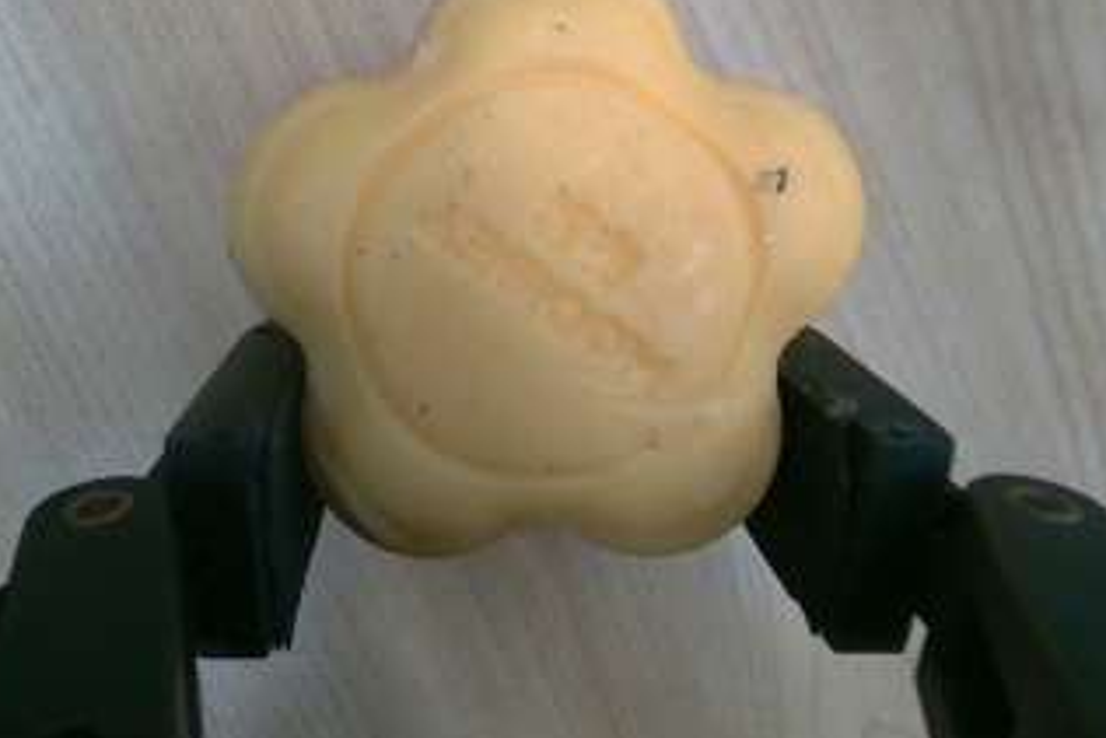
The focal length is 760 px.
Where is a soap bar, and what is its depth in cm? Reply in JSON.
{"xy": [547, 218], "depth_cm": 6.7}
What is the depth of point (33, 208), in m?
0.110
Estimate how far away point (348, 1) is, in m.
0.106
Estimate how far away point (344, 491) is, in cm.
7.7
